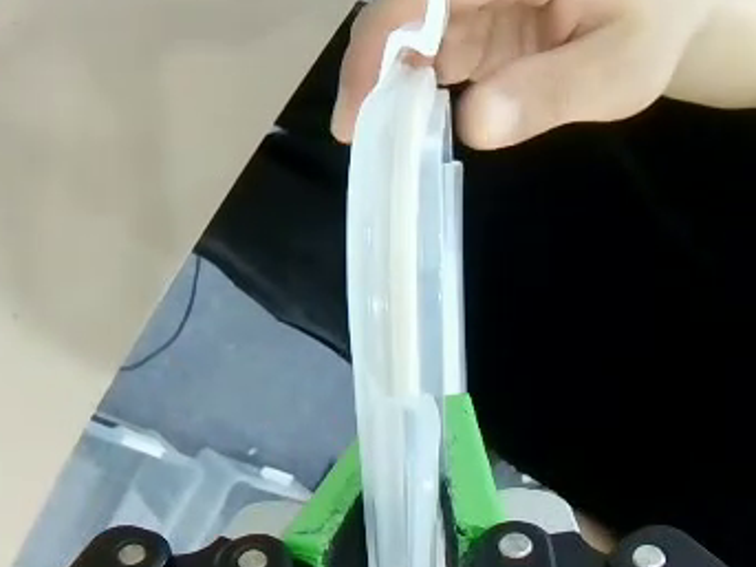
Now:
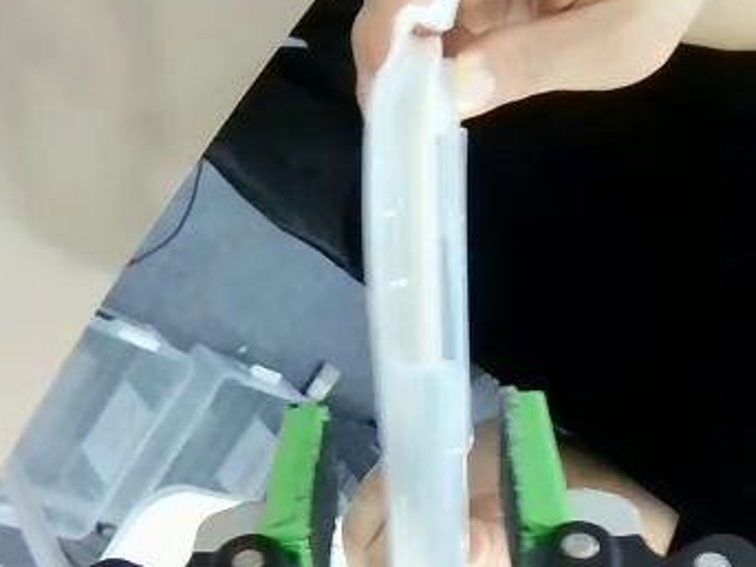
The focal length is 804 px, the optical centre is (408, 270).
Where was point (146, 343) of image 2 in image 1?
[151, 449]
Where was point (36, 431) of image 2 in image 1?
[43, 543]
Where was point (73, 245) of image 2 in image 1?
[65, 345]
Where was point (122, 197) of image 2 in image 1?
[114, 291]
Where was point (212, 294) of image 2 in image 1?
[217, 396]
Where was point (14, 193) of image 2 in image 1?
out of view
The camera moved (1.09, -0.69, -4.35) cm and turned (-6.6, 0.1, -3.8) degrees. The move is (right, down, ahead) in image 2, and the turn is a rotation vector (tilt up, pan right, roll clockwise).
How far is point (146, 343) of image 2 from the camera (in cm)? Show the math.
Same point in image 1: (151, 449)
Lens distortion: too large to triangulate
Depth by eye ~ 167.4 cm
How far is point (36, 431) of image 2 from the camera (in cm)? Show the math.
Same point in image 1: (43, 543)
Lens distortion: too large to triangulate
Depth by eye ~ 161.7 cm
